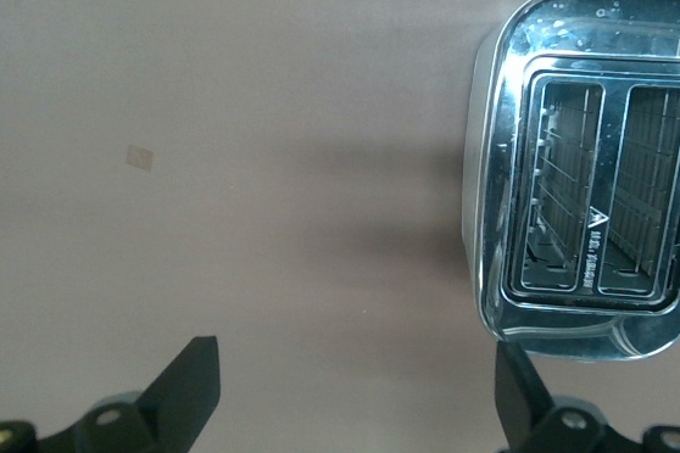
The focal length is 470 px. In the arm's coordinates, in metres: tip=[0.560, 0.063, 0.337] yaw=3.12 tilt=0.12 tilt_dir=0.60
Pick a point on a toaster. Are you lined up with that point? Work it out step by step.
Toaster: pixel (603, 166)
Going straight down, the gripper lands at: (410, 176)
Error right in the image ≈ 0.133 m
Error up in the image ≈ 0.040 m
Image right, in the arm's axes = (cos(yaw), sin(yaw)) = (cos(3.12), sin(3.12)) = (-1.000, 0.022)
Image up, in the arm's axes = (-sin(yaw), cos(yaw)) = (-0.022, -1.000)
Move = error right × image right + error up × image up = 0.133 × (-1.000, 0.022) + 0.040 × (-0.022, -1.000) = (-0.134, -0.037) m
New position = tip + move = (0.560, 0.063) + (-0.134, -0.037) = (0.426, 0.026) m
Length of the move = √((-0.134)² + (-0.037)²) = 0.139 m
Lined up (within 0.02 m)? 0.139 ≥ 0.02, so no
